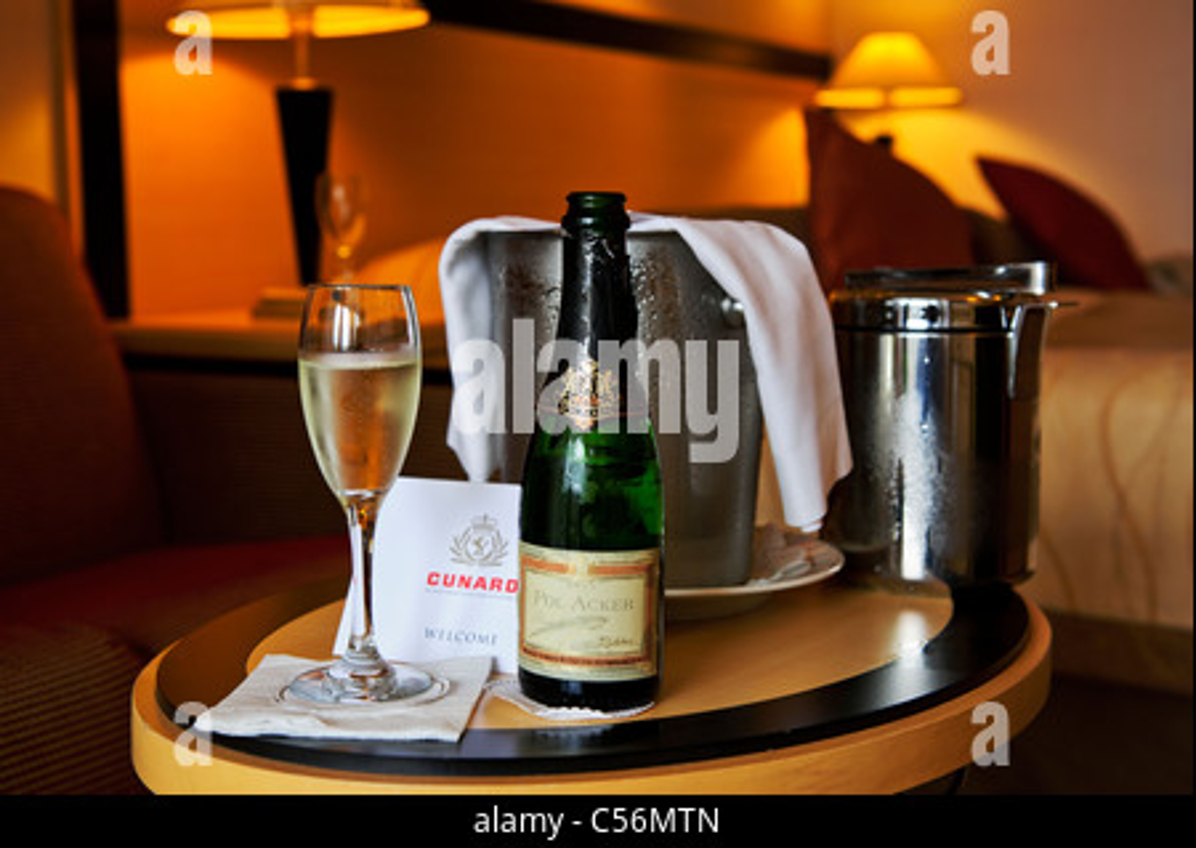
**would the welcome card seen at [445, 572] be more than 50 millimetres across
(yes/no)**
yes

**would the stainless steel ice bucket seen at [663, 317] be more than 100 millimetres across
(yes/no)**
yes

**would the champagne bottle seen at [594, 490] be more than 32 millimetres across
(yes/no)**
yes

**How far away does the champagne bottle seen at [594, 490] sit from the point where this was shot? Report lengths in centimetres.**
121.2 centimetres

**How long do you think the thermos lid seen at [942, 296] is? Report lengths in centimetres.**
15.2 centimetres

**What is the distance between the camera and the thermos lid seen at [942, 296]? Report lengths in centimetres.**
143.9 centimetres

